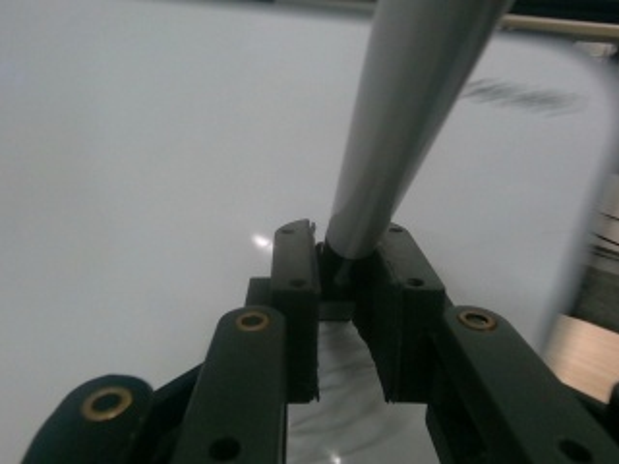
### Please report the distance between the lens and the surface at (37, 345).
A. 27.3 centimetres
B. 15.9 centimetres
B

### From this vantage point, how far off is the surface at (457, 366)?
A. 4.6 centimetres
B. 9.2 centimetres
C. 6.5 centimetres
C

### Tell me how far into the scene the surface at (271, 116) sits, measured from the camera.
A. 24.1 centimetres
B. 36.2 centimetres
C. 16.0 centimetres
C

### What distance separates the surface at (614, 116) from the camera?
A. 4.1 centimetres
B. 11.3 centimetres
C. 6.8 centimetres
B

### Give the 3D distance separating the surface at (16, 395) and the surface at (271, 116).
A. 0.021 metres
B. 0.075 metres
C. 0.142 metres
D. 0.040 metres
C

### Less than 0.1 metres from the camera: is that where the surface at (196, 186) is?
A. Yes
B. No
B

